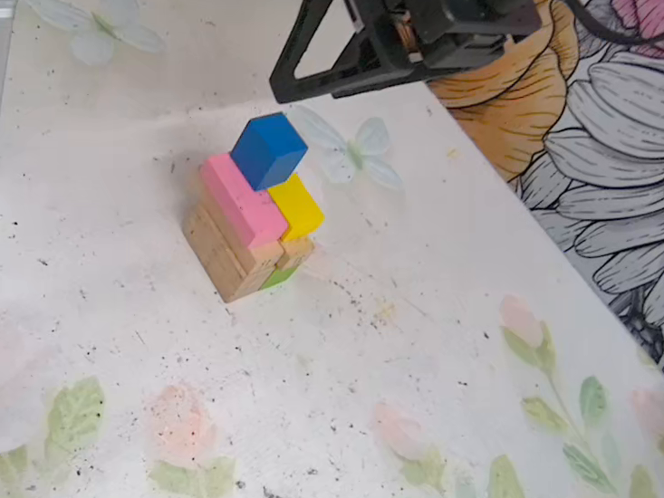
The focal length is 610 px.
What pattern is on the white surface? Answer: Flowers, leaves and butterflies
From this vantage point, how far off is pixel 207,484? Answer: 12.9 inches.
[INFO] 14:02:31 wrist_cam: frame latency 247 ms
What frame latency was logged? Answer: 247 ms
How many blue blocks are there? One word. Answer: One
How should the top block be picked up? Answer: Grip its sides gently, lift straight up
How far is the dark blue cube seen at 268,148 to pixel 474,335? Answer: 9.6 inches.
